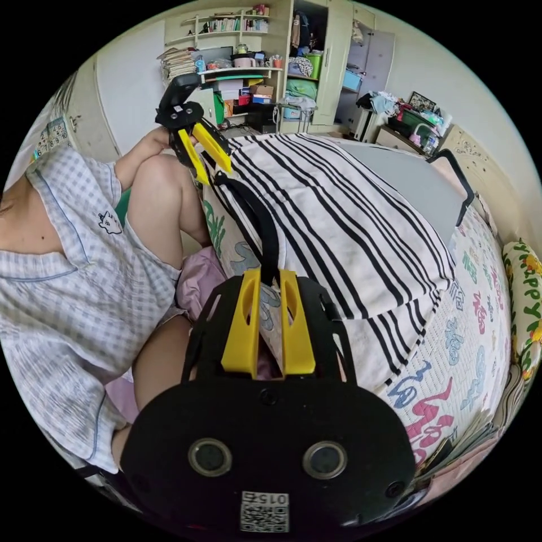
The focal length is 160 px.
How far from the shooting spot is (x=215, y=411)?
39 millimetres

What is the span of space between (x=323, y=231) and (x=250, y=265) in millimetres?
133

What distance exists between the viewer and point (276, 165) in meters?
0.286

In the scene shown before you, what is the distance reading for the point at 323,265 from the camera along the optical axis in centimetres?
19.6

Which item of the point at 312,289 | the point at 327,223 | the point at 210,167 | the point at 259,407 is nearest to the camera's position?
the point at 259,407

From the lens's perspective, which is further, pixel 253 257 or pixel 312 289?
pixel 253 257

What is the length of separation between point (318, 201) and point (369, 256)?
0.122 meters

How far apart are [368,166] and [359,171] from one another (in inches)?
5.49

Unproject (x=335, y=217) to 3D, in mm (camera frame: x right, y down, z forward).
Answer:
(101, -90, 229)

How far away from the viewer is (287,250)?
0.676ft

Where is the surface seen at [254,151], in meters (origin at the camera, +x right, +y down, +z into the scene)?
(-0.038, -0.289, 0.307)

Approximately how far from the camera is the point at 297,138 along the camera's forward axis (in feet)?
1.192

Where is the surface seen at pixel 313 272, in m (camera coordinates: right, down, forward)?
(0.052, -0.003, 0.193)

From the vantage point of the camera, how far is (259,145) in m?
0.321

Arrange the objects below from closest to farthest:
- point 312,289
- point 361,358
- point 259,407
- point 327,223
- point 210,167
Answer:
point 259,407, point 312,289, point 361,358, point 327,223, point 210,167

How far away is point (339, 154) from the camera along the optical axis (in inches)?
12.64

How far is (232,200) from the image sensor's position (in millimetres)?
250

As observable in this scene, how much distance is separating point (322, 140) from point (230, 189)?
34.5cm

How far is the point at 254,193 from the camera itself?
0.818 ft

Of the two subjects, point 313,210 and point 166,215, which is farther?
point 166,215

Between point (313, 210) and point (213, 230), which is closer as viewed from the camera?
point (313, 210)

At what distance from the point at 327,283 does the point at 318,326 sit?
12.1 cm

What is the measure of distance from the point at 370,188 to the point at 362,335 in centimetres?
29.5
